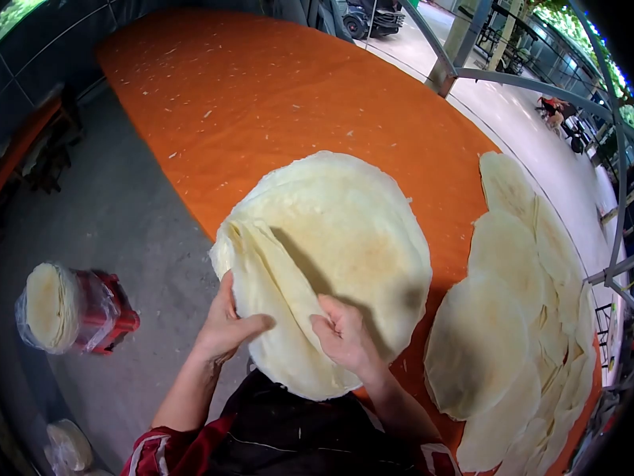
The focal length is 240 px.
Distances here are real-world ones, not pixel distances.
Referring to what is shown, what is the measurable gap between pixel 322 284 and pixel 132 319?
4.392 ft

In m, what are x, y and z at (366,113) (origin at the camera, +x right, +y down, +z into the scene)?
(0.166, -0.395, 0.695)

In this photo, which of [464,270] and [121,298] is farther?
[121,298]

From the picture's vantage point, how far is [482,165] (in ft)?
2.279

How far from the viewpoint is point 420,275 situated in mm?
430

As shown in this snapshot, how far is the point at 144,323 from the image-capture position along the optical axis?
1.088 m

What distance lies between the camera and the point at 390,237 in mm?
460

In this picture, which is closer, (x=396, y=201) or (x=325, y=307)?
(x=325, y=307)

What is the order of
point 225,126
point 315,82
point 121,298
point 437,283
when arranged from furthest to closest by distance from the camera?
point 121,298 → point 315,82 → point 225,126 → point 437,283

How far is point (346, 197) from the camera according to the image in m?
0.464

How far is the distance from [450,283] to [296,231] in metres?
0.410

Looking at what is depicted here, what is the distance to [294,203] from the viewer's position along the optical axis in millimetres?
446

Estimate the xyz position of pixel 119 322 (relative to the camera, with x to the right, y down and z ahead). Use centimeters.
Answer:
(-116.7, 51.3, 103.1)

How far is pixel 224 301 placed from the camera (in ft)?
0.852

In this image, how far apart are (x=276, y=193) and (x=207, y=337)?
28.7 centimetres

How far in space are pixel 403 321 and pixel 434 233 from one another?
0.940ft

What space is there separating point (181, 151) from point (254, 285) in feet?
1.680

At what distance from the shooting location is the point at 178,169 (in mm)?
548

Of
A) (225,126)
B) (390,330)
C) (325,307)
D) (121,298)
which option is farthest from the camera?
(121,298)

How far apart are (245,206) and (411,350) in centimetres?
46.1

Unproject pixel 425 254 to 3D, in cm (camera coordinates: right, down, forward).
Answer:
(22.0, 3.3, 45.6)

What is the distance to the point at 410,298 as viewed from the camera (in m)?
0.408
